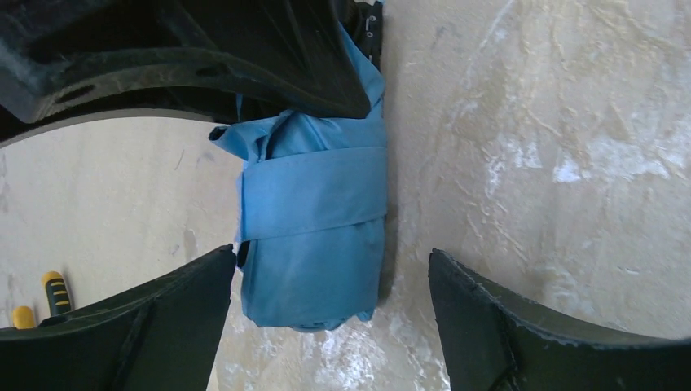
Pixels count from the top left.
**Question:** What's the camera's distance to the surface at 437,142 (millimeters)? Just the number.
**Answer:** 163

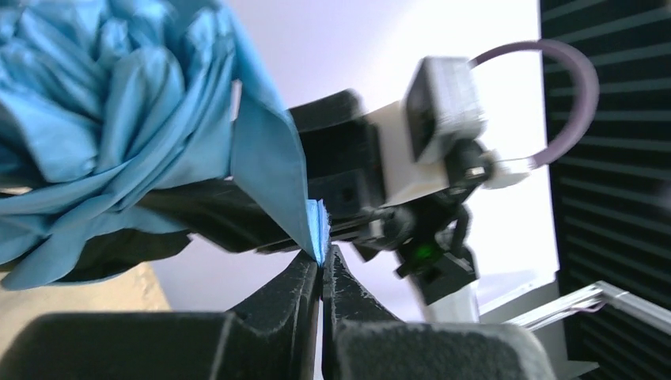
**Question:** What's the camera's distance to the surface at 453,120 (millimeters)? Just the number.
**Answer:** 147

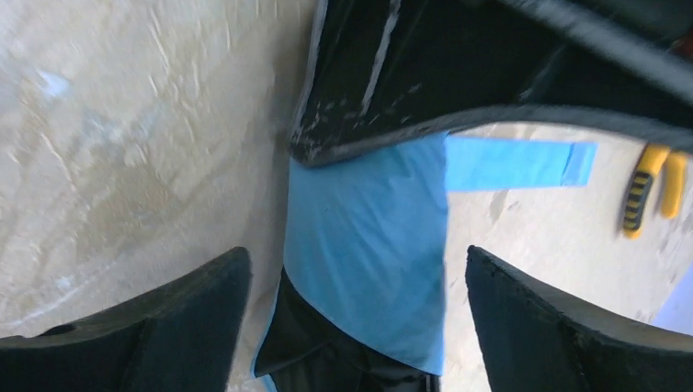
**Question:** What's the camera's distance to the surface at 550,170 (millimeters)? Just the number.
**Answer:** 272

